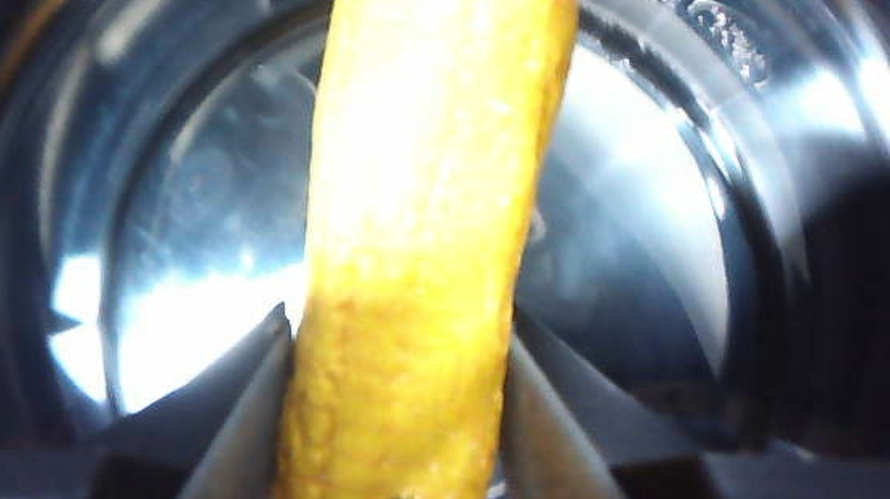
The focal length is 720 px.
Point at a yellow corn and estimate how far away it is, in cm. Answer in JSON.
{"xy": [426, 197], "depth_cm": 10.4}
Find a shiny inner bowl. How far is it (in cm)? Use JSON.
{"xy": [136, 275], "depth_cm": 17.9}
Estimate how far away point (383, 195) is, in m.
0.104
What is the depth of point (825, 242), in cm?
16.1
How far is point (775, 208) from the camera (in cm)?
17.0
